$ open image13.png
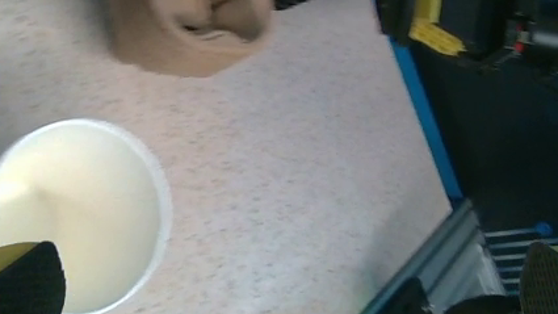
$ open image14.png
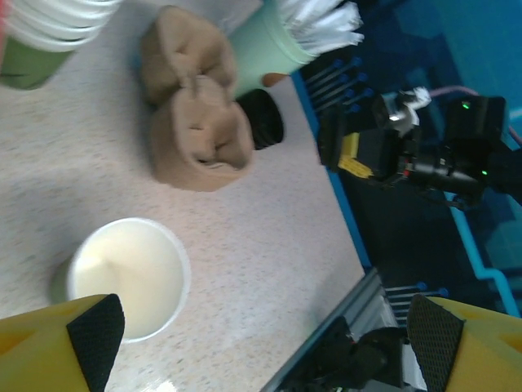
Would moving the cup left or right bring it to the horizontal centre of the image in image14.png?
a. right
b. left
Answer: a
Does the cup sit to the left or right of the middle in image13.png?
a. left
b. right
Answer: a
